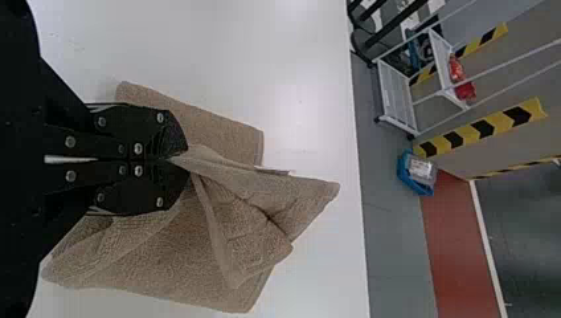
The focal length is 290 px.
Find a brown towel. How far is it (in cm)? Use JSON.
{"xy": [193, 255], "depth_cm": 27.4}
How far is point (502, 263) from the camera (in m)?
2.480
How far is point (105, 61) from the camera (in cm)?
32.2
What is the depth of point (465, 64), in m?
2.062
